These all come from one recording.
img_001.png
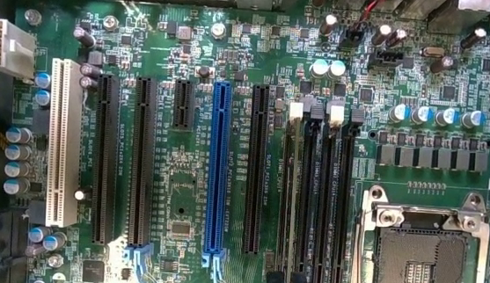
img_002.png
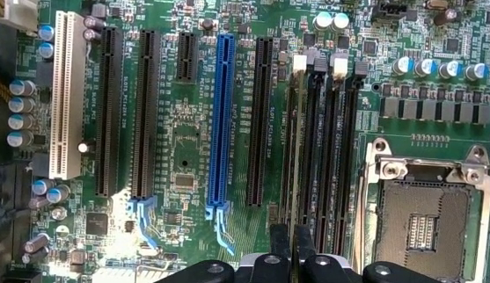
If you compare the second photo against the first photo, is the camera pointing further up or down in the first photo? up
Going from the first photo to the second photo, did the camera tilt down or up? down
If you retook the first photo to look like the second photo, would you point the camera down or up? down
